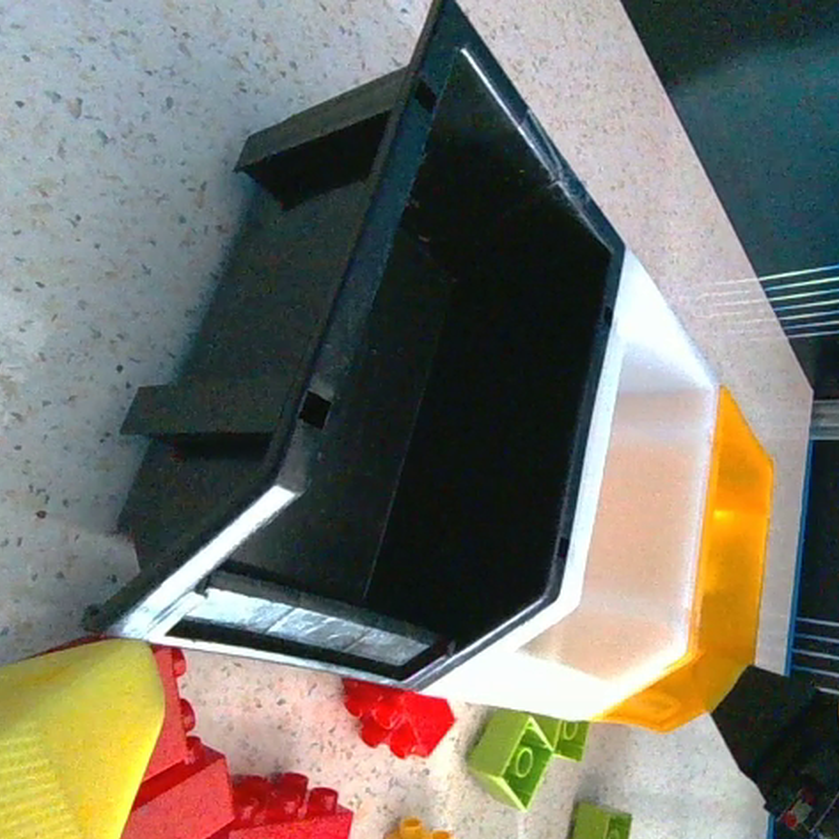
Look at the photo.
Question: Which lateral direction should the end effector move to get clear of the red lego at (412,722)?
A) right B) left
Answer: A)

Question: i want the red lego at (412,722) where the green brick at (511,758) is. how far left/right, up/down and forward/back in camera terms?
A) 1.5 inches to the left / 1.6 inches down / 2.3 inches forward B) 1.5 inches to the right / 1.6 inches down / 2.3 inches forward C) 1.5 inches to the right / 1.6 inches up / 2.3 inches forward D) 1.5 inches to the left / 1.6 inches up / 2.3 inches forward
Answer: B)

